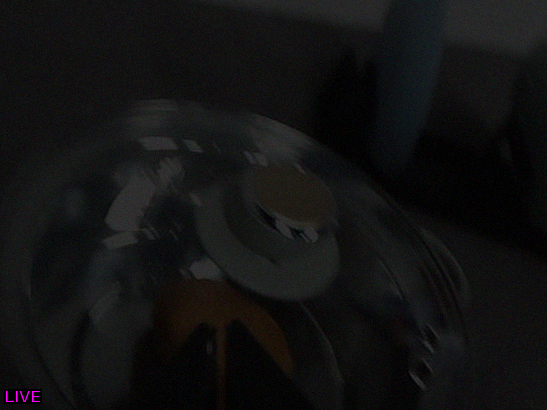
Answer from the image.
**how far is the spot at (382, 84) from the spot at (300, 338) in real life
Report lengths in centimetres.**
roughly 24.7 centimeters

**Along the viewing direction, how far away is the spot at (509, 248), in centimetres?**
Its depth is about 68.9 centimeters.

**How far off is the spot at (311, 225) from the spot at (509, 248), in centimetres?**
Close to 46.1 centimeters.

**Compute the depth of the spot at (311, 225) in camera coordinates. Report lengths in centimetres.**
I'd estimate 28.5 centimeters.

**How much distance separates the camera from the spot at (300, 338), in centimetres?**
43.8 centimeters or so.

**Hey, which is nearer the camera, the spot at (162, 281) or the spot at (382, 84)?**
The spot at (162, 281) is nearer the lens.

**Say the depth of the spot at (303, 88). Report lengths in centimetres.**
About 75.2 centimeters.

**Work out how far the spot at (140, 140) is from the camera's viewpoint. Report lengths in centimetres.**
37.8 centimeters, roughly.

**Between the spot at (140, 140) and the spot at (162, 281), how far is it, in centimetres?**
I get 10.1 centimeters.

